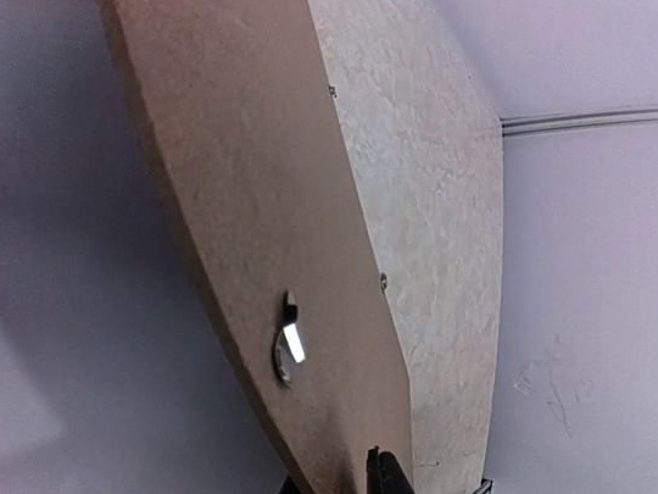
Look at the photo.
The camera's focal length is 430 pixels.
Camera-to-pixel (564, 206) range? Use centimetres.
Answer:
76.8
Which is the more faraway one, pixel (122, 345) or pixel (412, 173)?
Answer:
pixel (412, 173)
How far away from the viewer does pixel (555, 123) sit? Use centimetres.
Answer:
79.5
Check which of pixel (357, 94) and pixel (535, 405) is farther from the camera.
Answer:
pixel (535, 405)
